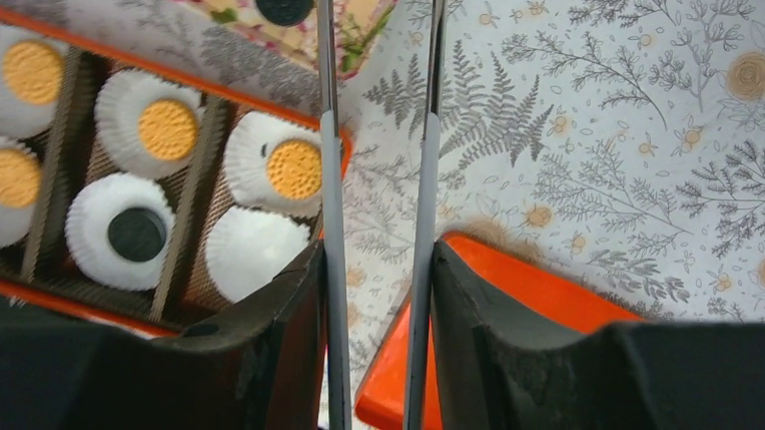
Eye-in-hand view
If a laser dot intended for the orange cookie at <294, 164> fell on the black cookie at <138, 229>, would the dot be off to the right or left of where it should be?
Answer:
Left.
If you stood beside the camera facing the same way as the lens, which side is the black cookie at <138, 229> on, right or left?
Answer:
Left.
